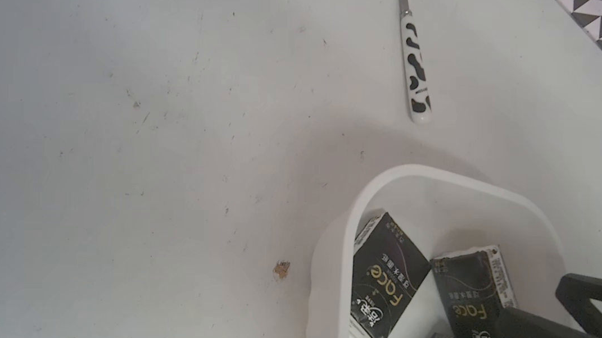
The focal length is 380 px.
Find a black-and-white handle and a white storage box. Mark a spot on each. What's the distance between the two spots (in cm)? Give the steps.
Black-and-white handle: at (408, 31), depth: about 30.3 cm
White storage box: at (476, 215), depth: about 25.3 cm
Gap across the image: about 14.2 cm
Depth gap = 30.3 - 25.3 = 5.0 cm
Total distance = sqrt(gap across the image^2 + depth gap^2) = sqrt(14.2^2 + 5.0^2) = 15.1 cm
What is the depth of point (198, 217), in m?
0.21
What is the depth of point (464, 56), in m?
0.34
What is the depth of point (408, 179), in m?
0.21
